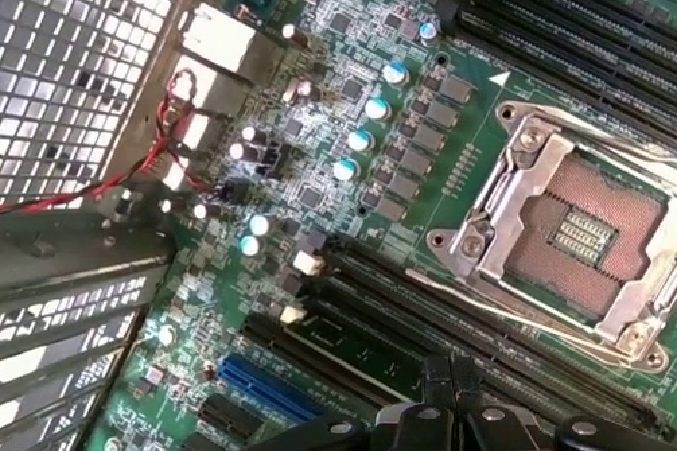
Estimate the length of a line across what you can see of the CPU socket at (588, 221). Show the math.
True size ≈ 7.2 cm
Edges: (536, 320), (627, 149)
Apparent size = √((627 − 536)² + (320 − 149)²) = 194 px
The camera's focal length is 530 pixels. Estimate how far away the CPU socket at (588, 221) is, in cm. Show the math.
Distance from the camera = focal length × true size / apparent size = 530 × 7.2 / 194 = 19.7 cm
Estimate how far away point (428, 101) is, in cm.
20.4
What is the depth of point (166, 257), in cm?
22.0
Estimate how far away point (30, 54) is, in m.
0.14
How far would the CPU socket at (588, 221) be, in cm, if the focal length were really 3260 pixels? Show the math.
Distance from the camera = focal length × true size / apparent size = 3260 × 7.2 / 194 = 121.0 cm
